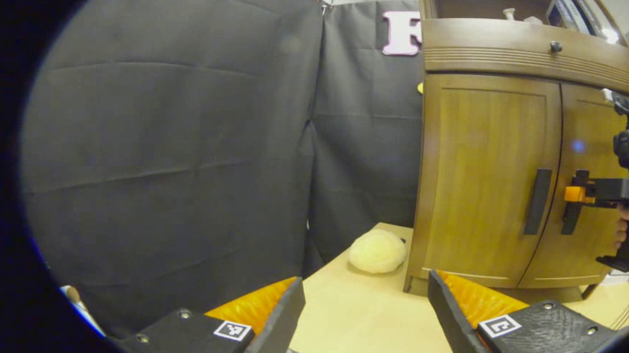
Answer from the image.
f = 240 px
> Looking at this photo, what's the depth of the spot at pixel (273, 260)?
The distance between the camera and the spot at pixel (273, 260) comes out to 1226mm.
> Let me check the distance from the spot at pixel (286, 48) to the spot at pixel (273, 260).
The vector from the spot at pixel (286, 48) to the spot at pixel (273, 260) has a length of 1367mm.
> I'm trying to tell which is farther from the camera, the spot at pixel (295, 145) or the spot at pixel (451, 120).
When the spot at pixel (295, 145) and the spot at pixel (451, 120) are compared by camera distance, the farther is the spot at pixel (295, 145).
